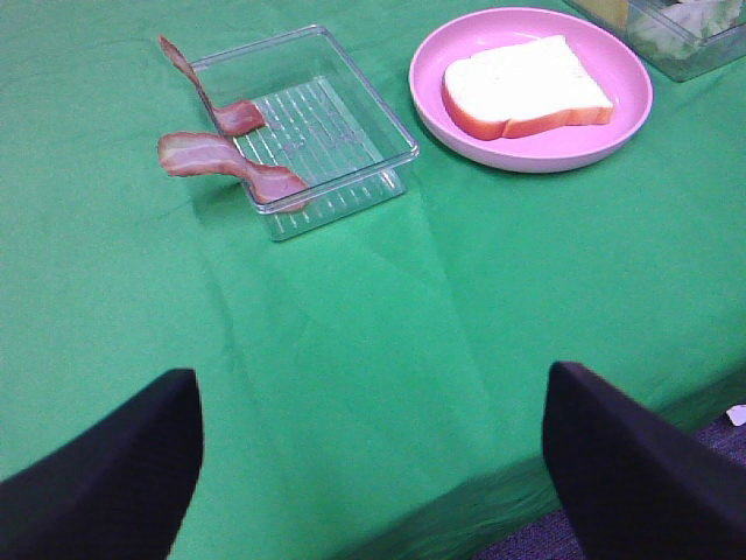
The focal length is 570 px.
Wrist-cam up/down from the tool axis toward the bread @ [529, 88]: up
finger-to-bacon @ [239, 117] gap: 0.45 m
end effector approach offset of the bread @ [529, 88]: 0.42 m
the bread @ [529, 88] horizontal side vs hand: right
